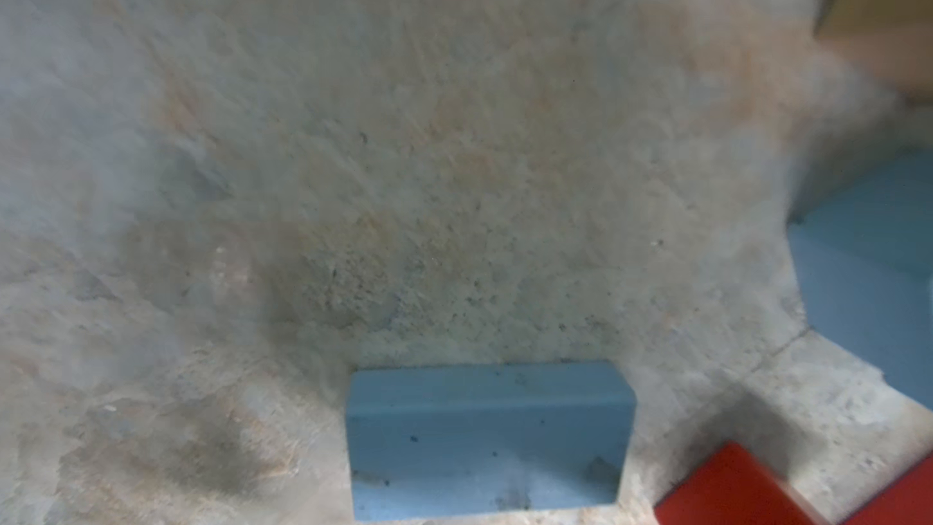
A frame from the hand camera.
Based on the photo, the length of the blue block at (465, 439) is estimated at 0.06 metres.
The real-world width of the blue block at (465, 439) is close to 0.03 metres.
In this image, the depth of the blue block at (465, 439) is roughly 0.09 metres.
